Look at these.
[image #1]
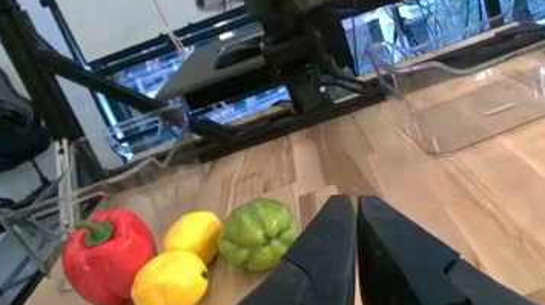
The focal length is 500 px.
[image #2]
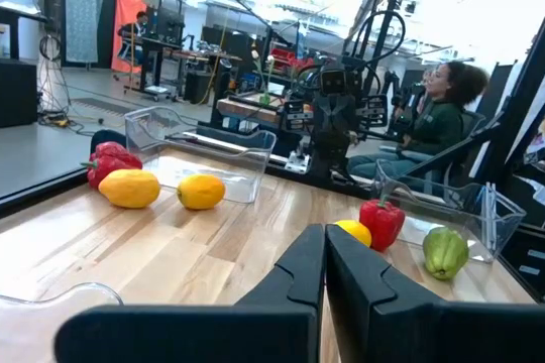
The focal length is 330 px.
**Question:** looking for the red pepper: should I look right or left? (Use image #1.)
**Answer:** left

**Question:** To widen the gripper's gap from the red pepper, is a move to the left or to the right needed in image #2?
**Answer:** left

